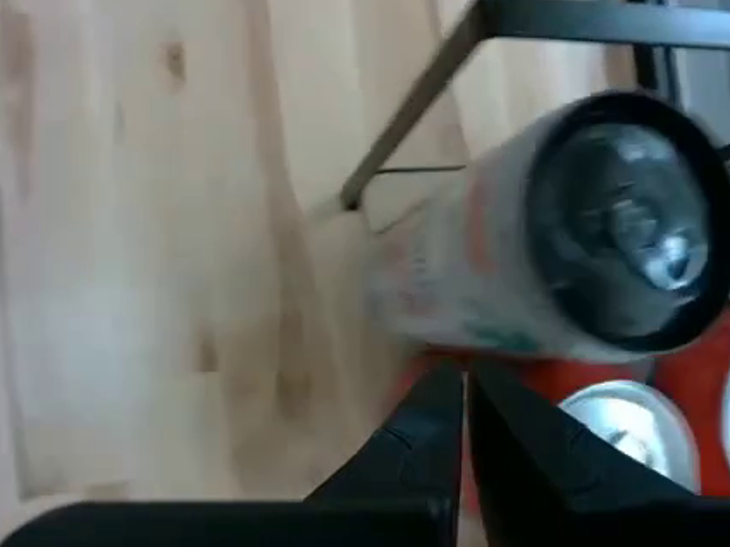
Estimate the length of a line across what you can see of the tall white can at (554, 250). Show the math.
Real span ≈ 5.2 cm
Opposite edges: (546, 355), (567, 106)
Span in the image = √((567 - 546)² + (355 - 106)²) = 250 px
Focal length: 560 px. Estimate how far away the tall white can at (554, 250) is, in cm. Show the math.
Distance = focal length × real span / span in the image = 560 × 5.2 / 250 = 11.6 cm
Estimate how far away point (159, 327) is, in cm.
26.4
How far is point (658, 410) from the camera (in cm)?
15.1
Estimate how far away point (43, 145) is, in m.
0.253
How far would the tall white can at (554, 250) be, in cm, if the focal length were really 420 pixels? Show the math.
Distance = focal length × real span / span in the image = 420 × 5.2 / 250 = 8.7 cm
